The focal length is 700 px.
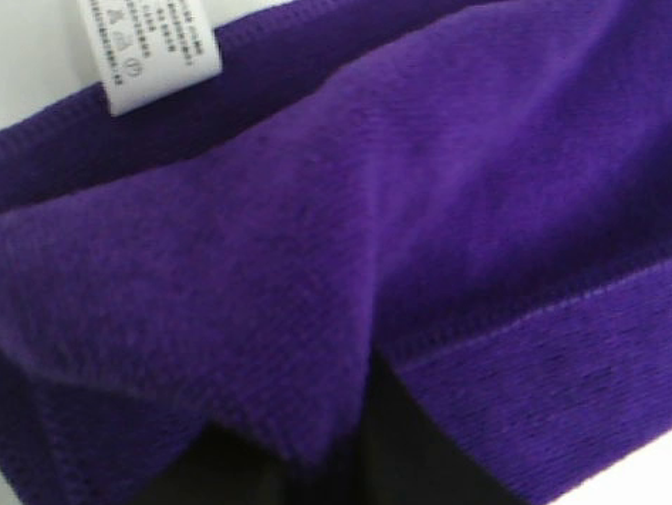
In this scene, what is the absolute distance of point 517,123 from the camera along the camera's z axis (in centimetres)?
17.0

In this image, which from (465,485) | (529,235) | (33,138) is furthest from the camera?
(529,235)

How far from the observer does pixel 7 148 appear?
0.149 meters

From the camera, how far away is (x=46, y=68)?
0.154 metres

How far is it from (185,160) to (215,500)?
0.098 m

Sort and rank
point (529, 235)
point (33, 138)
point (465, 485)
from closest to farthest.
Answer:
point (465, 485)
point (33, 138)
point (529, 235)

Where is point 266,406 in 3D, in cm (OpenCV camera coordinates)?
(-0.9, 1.9, 9.1)

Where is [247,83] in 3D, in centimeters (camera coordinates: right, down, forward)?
(-2.1, -4.0, 16.2)

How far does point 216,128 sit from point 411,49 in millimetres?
48

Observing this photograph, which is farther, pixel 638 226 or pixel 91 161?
pixel 638 226

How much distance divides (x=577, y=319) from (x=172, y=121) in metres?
0.108

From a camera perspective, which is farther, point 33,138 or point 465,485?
point 33,138

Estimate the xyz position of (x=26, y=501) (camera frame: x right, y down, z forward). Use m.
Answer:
(-0.064, 0.051, 0.150)

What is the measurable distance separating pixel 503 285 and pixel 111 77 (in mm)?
105

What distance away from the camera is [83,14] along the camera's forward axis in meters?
0.152

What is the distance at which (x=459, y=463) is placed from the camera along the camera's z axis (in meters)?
0.081

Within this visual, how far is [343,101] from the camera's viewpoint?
0.481ft

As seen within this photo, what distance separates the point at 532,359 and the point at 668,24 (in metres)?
0.095

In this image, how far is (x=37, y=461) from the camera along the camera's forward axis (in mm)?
150

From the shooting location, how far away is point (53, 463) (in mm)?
150

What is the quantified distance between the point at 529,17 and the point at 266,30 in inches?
2.52

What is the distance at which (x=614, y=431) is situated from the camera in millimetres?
176

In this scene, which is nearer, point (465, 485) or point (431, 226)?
point (465, 485)
